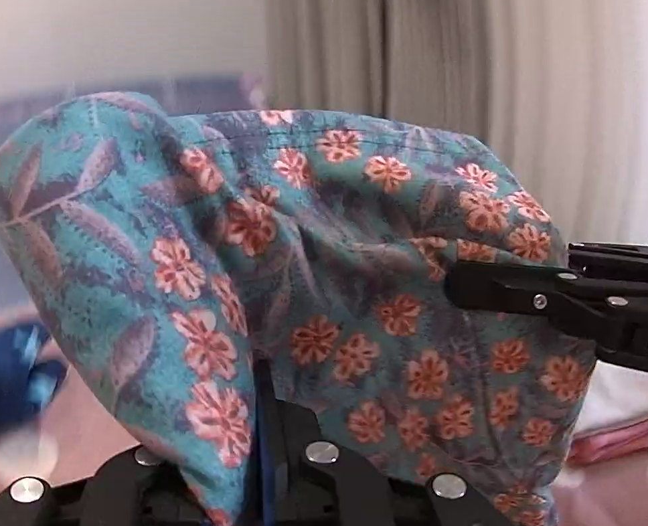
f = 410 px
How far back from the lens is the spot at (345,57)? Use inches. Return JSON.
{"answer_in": 51.0}
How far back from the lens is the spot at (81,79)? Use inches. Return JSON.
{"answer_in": 38.6}
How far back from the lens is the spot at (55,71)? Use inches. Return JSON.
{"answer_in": 35.9}
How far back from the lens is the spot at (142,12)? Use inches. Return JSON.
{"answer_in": 42.2}
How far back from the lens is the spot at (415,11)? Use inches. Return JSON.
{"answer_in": 41.7}
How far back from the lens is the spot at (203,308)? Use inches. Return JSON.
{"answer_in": 3.5}
